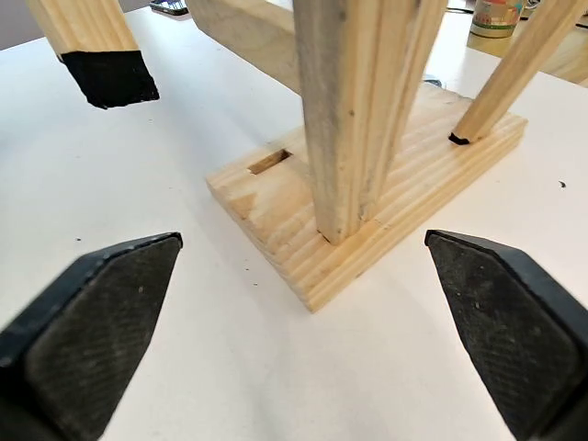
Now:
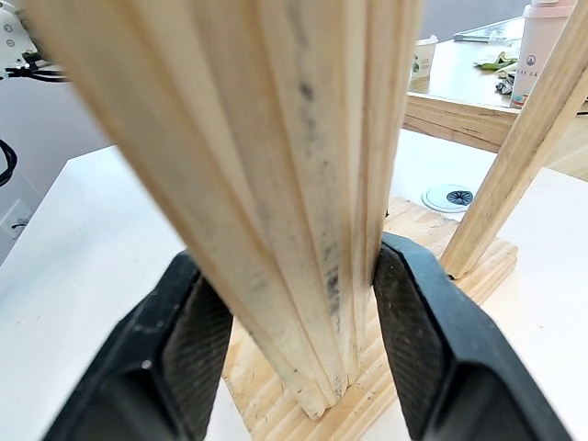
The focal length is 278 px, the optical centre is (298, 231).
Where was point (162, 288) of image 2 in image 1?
on the gripper
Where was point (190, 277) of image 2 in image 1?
on the gripper
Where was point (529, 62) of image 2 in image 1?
out of view
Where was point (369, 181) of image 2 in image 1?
moved
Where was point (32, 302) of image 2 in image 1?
out of view
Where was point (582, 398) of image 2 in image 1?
[532, 249]
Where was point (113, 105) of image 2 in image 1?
moved
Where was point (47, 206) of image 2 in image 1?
out of view
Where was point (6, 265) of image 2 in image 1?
out of view
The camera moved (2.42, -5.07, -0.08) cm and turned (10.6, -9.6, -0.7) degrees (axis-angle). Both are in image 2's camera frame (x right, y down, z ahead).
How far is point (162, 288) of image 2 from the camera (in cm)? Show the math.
In image 1: it moves with the camera, so can't triangulate
Depth ≈ 6.3 cm
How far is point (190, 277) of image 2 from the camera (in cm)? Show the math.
In image 1: it moves with the camera, so can't triangulate
Depth ≈ 6.5 cm
